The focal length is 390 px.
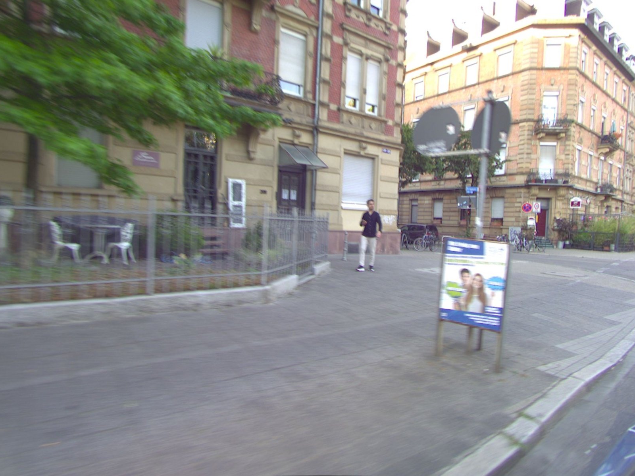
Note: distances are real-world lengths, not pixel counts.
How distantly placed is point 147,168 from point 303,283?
5.70m

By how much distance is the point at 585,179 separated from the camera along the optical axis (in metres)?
29.9

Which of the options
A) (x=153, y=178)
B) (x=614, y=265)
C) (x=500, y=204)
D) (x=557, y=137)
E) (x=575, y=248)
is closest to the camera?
(x=153, y=178)

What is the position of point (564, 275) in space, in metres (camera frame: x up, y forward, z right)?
(-1.02, 10.91, 6.89)

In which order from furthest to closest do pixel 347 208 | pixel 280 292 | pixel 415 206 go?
pixel 415 206
pixel 347 208
pixel 280 292

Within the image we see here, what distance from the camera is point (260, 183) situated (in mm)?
12407

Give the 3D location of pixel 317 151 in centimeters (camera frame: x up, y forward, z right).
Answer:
(285, 1343, 1)

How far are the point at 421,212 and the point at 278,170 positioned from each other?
84.2 ft

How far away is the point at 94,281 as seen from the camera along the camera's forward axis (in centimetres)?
560

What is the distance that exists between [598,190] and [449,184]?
11.5m

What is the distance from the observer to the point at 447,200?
33.9 m

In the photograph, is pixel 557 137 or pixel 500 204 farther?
pixel 500 204

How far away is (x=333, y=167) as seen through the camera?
45.4ft

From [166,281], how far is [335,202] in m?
8.82

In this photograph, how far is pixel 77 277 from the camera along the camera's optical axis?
5156mm

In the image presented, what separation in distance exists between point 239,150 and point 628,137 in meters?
40.8

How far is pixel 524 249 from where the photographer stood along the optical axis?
80.4ft

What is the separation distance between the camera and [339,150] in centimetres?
1395

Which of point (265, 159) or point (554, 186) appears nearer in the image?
point (265, 159)

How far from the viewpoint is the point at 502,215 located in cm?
3039

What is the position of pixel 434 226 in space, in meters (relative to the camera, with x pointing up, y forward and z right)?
(0.90, 31.08, 9.30)

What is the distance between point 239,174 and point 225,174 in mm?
476
